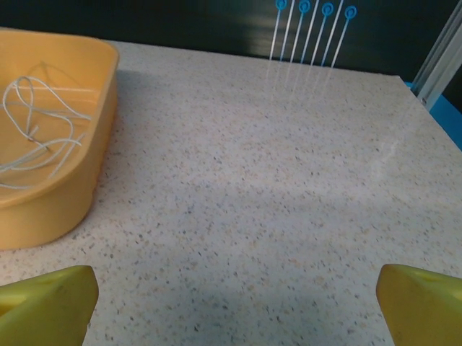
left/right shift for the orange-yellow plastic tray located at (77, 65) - Left by 18.1 cm.
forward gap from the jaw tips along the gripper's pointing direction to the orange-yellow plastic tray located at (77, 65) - 27.7 cm.
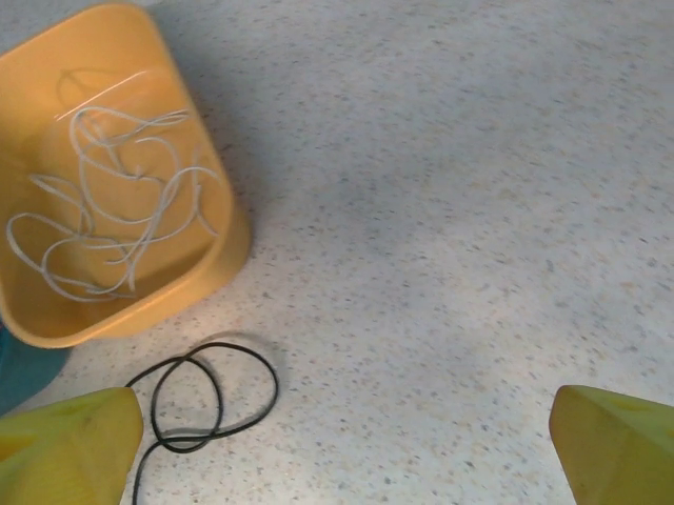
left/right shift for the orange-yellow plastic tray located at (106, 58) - Left by 19.7 cm.
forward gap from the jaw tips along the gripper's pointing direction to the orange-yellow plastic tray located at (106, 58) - 31.1 cm.
